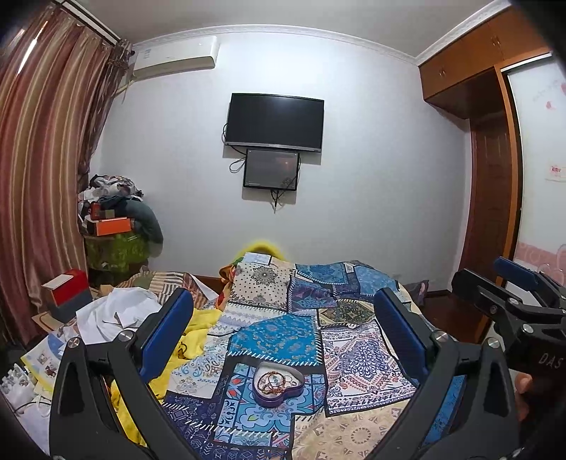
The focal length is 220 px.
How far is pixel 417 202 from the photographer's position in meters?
1.703

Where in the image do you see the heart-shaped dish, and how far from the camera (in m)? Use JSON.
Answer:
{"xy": [279, 384], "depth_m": 0.329}

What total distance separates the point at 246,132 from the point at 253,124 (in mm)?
90

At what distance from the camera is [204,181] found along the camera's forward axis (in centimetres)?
159.8

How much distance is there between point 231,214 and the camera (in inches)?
65.09

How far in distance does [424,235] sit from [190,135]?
225.7 cm

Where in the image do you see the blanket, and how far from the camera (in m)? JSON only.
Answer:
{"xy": [184, 349], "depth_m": 0.476}

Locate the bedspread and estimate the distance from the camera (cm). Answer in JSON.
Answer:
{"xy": [279, 336], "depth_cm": 50.4}

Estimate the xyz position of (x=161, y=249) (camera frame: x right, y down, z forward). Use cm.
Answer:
(-105.3, 18.8, 166.5)

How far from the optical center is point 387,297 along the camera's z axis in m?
0.104

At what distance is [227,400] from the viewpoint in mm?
292

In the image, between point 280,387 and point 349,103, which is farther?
point 349,103

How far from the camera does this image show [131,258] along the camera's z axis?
133.3 centimetres

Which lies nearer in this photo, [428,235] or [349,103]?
[349,103]

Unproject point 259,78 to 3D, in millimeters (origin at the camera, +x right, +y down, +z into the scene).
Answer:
(-200, -1234, 1475)

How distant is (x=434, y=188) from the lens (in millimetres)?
1687

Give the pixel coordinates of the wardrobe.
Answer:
(485,60)

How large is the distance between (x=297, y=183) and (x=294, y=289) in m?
0.925

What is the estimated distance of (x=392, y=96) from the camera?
5.034 feet

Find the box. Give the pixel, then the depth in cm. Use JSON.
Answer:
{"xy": [113, 226], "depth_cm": 115.1}

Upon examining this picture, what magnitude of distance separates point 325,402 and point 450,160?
92.18 inches
